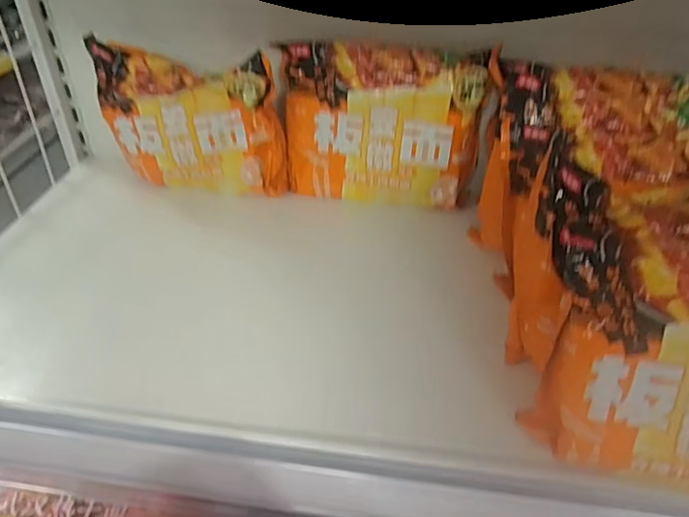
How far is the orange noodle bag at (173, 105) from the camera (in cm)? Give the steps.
Edge pixels: (83, 38), (287, 190)
Physical span ≈ 22.0 cm
Span in the image = √((287 - 83)² + (190 - 38)²) = 254 px
Focal length ≈ 570 px
Depth = focal length × physical span / span in the image = 570 × 22.0 / 254 = 49.4 cm
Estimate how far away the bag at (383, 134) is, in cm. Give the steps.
Edge pixels: (285, 124), (479, 124)
Physical span ≈ 16.5 cm
Span in the image = 479 - 285 = 194 px
Depth = focal length × physical span / span in the image = 570 × 16.5 / 194 = 48.5 cm
